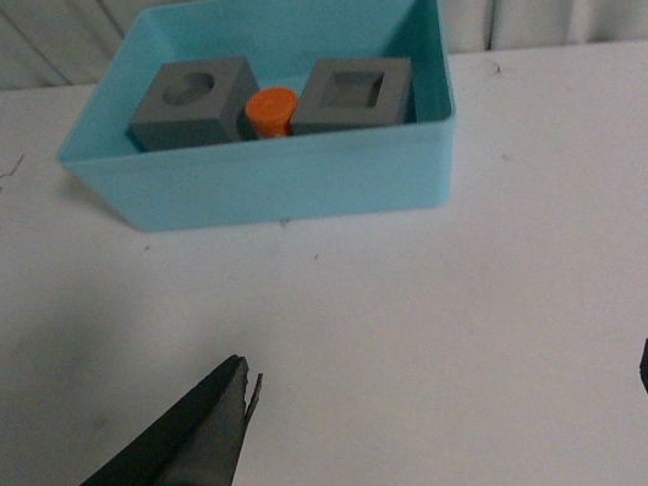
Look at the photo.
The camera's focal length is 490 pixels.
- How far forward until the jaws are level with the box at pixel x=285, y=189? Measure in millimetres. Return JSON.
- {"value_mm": 302}
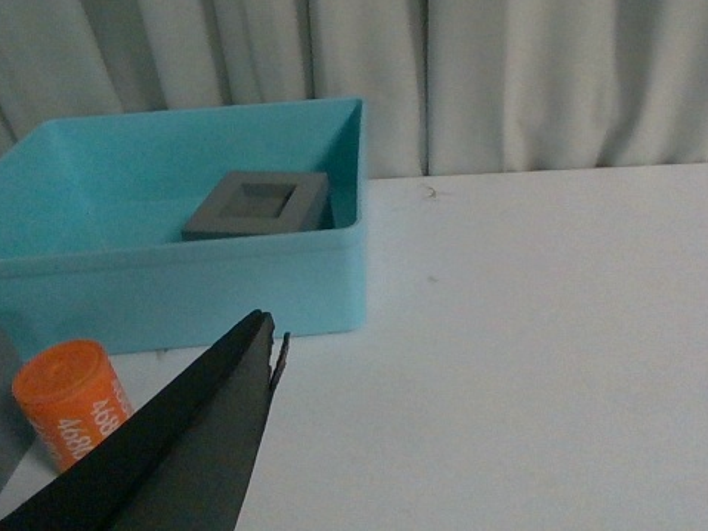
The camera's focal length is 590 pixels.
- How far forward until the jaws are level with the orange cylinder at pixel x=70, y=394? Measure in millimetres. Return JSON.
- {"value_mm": 137}
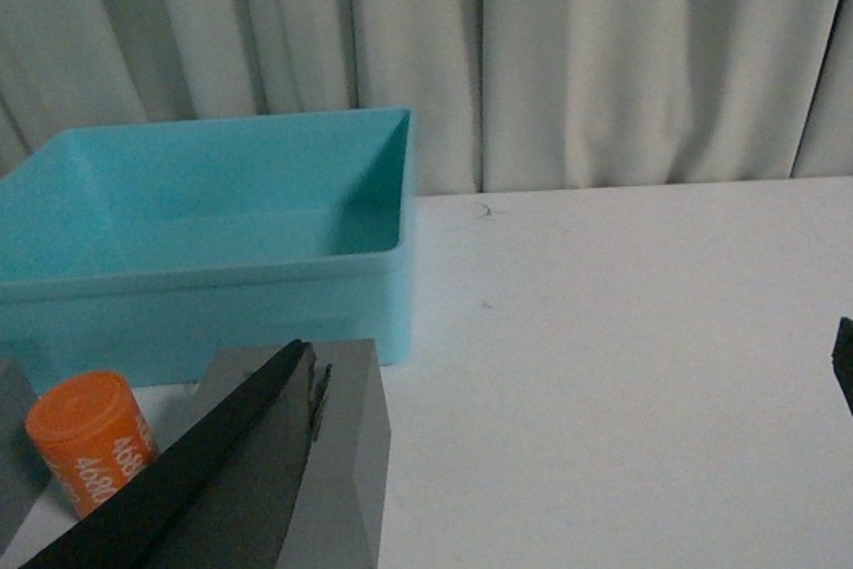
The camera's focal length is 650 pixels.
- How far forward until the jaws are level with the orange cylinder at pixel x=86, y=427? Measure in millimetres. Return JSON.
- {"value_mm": 137}
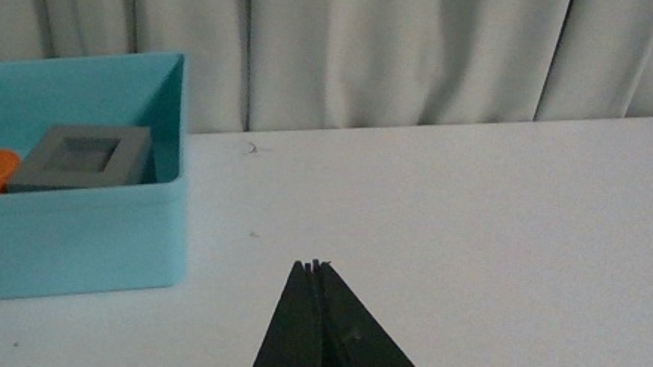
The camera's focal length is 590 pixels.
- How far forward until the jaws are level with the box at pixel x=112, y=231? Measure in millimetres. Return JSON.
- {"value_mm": 252}
